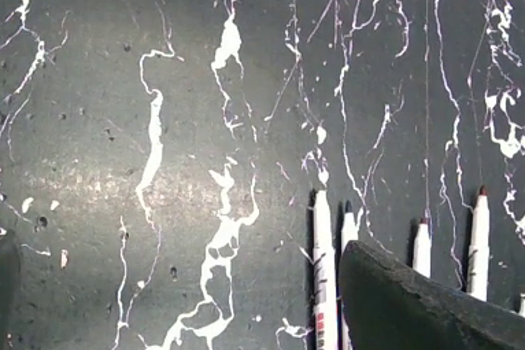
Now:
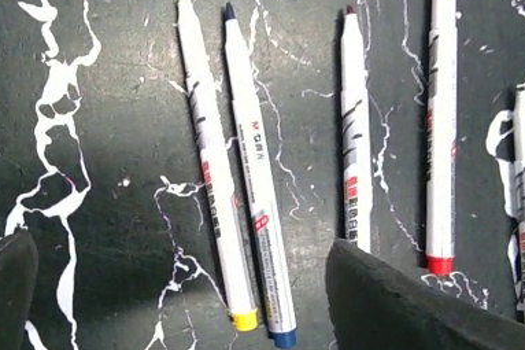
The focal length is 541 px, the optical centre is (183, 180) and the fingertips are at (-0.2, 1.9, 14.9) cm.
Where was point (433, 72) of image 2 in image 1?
[472, 275]
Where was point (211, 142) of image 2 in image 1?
[328, 298]
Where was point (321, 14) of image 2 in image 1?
[402, 219]
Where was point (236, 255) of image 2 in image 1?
out of view
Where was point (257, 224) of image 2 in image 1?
out of view
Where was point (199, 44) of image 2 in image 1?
[327, 225]
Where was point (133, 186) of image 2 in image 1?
[263, 322]
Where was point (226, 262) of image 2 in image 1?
out of view
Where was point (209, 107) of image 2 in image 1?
[330, 272]
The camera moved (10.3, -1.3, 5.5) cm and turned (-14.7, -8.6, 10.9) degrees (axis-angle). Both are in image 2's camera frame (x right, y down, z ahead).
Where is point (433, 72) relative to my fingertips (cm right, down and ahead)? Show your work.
In image 1: (472, 275)
Lens distortion: small
Without the rotation = (472, 275) rotated by (14.7, 8.6, -10.9) degrees = (587, 68)
Shift in x = 587 - 433 = 154 px
Pixels from centre = 587 - 183 = 404 px
Depth = (focal length × move right - pixels from centre × move ahead) / shift = (541 × 10.3 - 404 × 5.5) / 154 = (5572.3 - 2222) / 154 = 3350.3 / 154 = 21.8 cm
Right of the camera = (x - centre x) × depth / focal length = (433 - 183) × 21.8 / 541 = 10.1 cm
Down from the camera = (y - centre y) × depth / focal length = (72 - 180) × 21.8 / 541 = -4.4 cm
Offset = (right, down, depth) - fingertips = (10.1, -4.4, 21.8) - (-0.2, 1.9, 14.9) = (10.3, -6.3, 6.9) cm
Between the fingers? no
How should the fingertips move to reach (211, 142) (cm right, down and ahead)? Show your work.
In image 1: (328, 298)
Lens distortion: small
Without the rotation = (328, 298) rotated by (14.7, 8.6, -10.9) degrees = (424, 122)
Shift in x = 424 - 211 = 213 px
Pixels from centre = 424 - 183 = 241 px
Depth = (focal length × move right - pixels from centre × move ahead) / shift = (541 × 10.3 - 241 × 5.5) / 213 = (5572.3 - 1325.5) / 213 = 4246.8 / 213 = 19.9 cm
Right of the camera = (x - centre x) × depth / focal length = (211 - 183) × 19.9 / 541 = 1.0 cm
Down from the camera = (y - centre y) × depth / focal length = (142 - 180) × 19.9 / 541 = -1.4 cm
Offset = (right, down, depth) - fingertips = (1.0, -1.4, 19.9) - (-0.2, 1.9, 14.9) = (1.2, -3.3, 5.0) cm
Between the fingers? no
